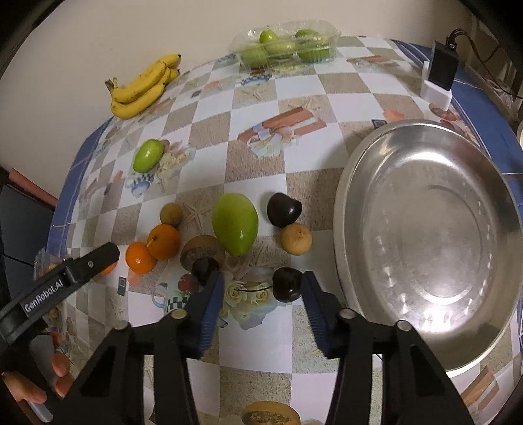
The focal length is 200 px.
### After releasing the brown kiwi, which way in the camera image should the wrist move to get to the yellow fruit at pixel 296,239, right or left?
right

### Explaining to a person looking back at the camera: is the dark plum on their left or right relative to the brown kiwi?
left

